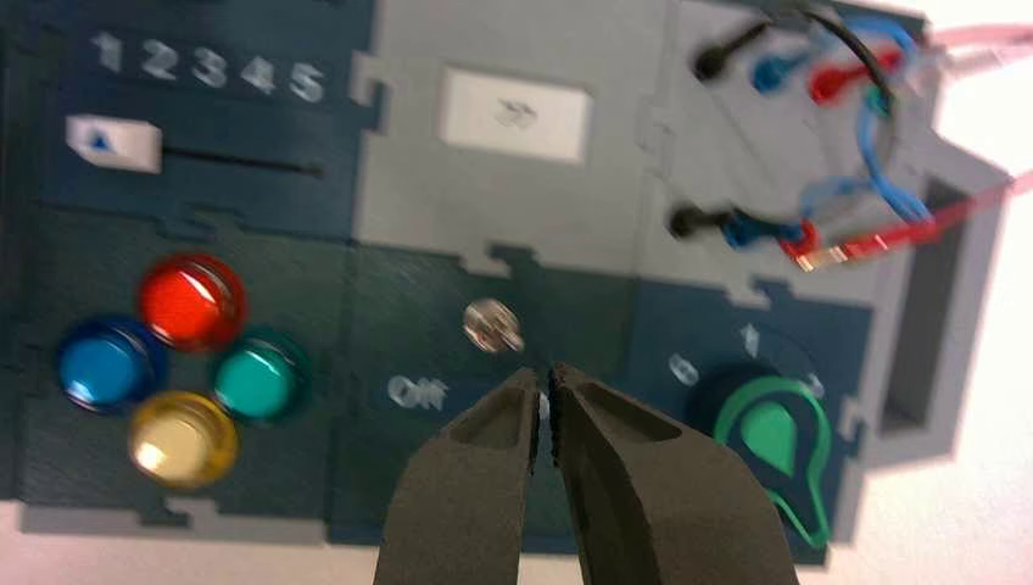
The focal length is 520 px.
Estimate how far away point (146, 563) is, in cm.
17.7
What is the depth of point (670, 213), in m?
0.187
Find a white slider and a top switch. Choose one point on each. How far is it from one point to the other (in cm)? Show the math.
White slider: at (112, 141), depth ≈ 14.9 cm
Top switch: at (493, 324), depth ≈ 18.3 cm
Gap in the image plane ≈ 12.3 cm
Depth gap = 18.3 - 14.9 = 3.4 cm
Straight-line distance = sqrt(gap in the image plane^2 + depth gap^2) = sqrt(12.3^2 + 3.4^2) = 12.8 cm
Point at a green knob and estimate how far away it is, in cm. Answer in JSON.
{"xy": [770, 434], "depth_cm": 17.7}
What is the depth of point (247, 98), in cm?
16.7
